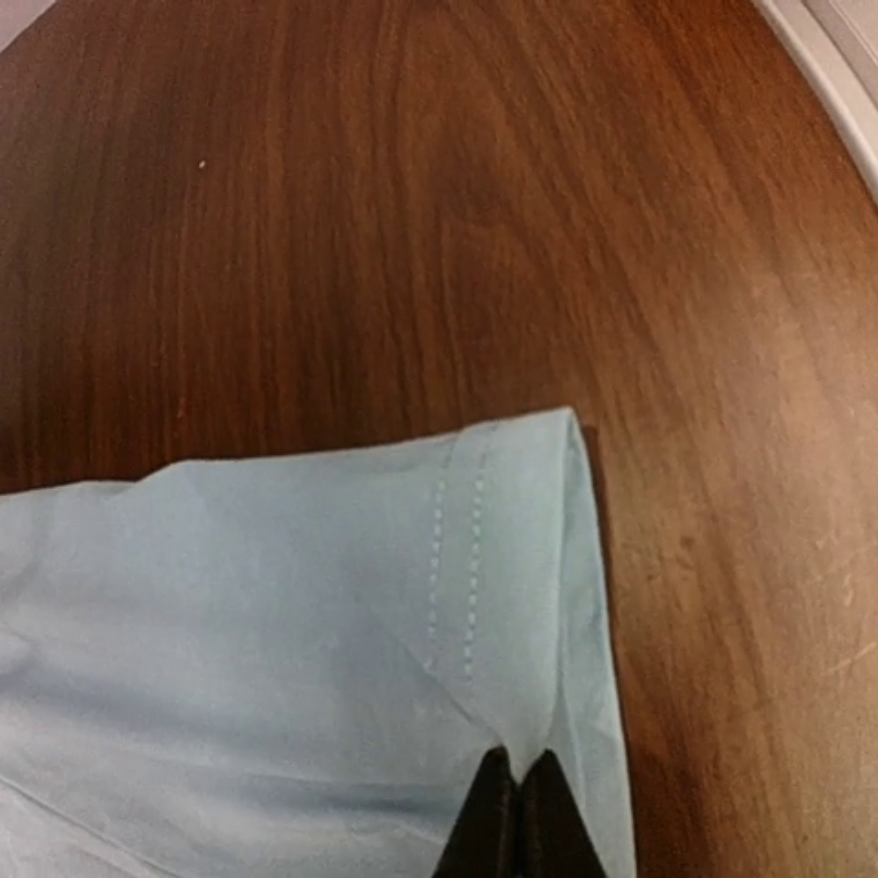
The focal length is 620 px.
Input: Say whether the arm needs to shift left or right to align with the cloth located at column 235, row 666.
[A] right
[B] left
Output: B
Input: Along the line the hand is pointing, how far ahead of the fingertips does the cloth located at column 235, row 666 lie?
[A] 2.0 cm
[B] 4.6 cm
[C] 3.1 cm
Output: C
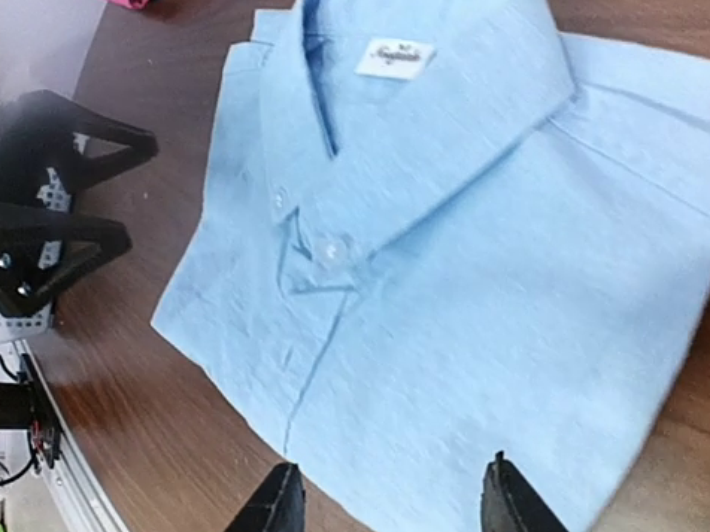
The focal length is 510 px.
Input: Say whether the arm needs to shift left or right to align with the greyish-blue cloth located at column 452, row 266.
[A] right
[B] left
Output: A
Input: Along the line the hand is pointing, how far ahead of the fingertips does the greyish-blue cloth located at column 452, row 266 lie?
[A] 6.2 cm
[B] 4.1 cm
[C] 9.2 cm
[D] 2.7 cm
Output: C
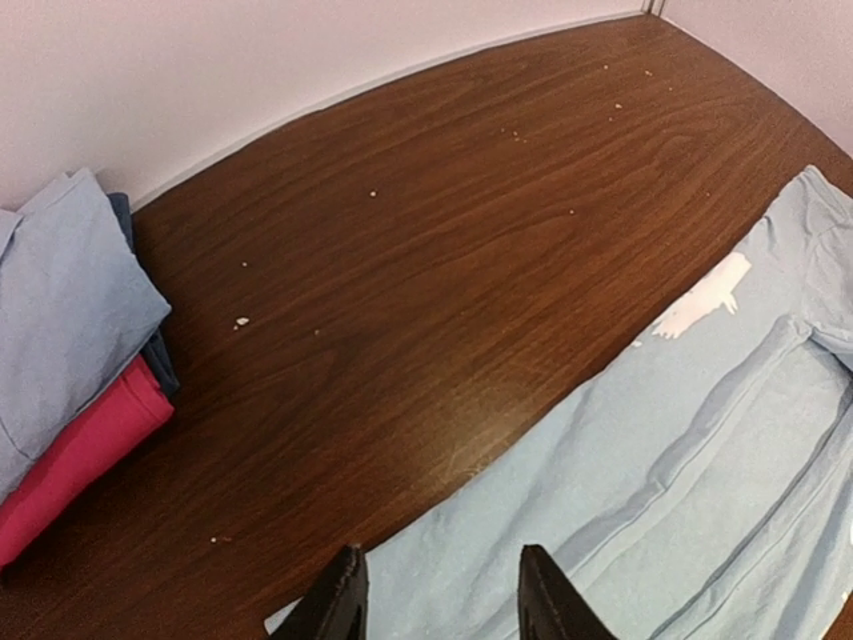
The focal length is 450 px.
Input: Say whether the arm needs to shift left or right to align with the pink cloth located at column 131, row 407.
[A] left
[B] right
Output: A
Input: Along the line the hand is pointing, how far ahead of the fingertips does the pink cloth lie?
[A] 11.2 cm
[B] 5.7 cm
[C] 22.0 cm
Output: A
